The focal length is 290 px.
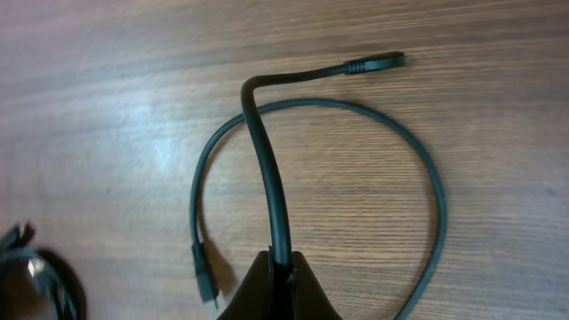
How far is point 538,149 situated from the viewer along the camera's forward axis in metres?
0.180

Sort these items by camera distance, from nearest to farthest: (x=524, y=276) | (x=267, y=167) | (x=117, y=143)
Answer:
1. (x=267, y=167)
2. (x=524, y=276)
3. (x=117, y=143)

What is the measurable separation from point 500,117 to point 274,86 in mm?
152

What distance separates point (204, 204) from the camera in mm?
227

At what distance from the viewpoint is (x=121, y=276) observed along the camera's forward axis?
9.56 inches

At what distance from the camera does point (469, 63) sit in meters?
0.188

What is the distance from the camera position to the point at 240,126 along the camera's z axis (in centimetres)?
22.0

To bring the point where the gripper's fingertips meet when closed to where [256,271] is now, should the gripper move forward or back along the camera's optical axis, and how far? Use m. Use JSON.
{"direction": "back", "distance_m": 0.019}

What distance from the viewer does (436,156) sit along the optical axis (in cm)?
19.3

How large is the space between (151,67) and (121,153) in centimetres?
7.7

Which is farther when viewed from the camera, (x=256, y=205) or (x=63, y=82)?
(x=63, y=82)

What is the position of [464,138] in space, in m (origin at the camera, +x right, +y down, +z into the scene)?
(0.121, -0.014, 0.189)

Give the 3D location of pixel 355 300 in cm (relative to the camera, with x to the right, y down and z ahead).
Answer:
(5.2, 10.0, 20.4)

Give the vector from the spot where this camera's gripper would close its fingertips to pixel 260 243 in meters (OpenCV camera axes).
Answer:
(-0.015, 0.028, 0.123)

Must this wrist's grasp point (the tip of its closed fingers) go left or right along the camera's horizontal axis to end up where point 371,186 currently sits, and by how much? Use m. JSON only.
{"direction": "right", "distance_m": 0.063}

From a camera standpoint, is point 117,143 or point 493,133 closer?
point 493,133

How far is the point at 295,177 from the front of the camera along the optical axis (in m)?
0.212

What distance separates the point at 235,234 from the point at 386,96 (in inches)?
5.90

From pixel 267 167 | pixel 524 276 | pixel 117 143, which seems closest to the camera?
pixel 267 167

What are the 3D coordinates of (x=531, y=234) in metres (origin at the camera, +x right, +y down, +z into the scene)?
(0.159, 0.048, 0.181)

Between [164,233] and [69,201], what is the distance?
0.097m

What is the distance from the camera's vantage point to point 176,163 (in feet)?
0.760

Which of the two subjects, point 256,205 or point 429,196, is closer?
point 429,196

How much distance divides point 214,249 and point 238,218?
0.106 ft

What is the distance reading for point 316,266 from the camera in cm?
21.0

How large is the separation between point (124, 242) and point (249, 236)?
112 mm

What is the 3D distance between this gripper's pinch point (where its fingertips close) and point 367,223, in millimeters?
124
